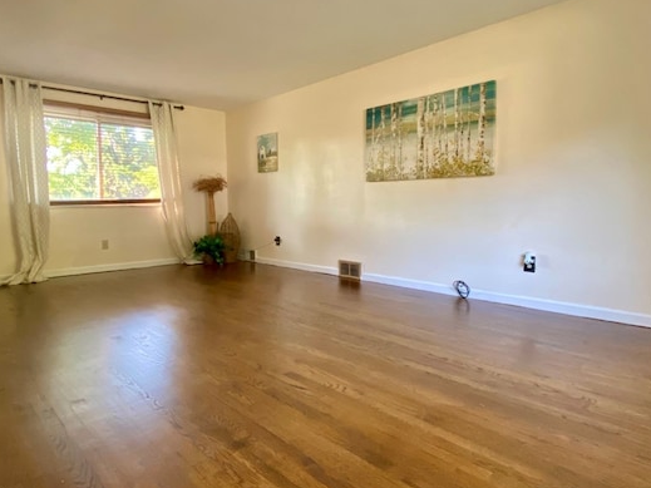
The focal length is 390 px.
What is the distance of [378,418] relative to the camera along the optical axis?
60.1 inches

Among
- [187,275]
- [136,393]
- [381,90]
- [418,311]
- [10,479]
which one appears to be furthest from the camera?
[187,275]

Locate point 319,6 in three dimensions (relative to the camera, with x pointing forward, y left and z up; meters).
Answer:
(2.70, 0.04, 1.69)

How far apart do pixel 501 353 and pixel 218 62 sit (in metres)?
3.52

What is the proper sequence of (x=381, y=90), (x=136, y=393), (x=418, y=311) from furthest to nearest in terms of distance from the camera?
1. (x=381, y=90)
2. (x=418, y=311)
3. (x=136, y=393)

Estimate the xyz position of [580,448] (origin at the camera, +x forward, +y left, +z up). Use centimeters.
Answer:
(132, -85, -68)

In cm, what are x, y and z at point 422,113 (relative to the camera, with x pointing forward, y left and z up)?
(353, -89, 121)

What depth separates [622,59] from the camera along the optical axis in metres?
2.45

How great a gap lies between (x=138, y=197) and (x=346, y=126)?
9.92ft

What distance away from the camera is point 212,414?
5.16 ft

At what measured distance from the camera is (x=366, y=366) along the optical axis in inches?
78.7

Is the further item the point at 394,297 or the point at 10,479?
the point at 394,297

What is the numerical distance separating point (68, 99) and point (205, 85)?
1.61m

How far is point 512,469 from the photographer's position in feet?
3.99

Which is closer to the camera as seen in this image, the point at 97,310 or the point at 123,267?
the point at 97,310

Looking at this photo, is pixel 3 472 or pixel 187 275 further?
pixel 187 275

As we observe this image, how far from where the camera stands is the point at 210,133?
19.4 feet

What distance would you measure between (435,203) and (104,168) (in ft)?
13.5

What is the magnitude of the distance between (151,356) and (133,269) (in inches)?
136

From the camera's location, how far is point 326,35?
3201 millimetres

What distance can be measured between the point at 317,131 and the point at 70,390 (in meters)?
3.58

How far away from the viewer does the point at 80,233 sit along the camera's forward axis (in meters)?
4.89

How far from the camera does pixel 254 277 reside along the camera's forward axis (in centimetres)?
449
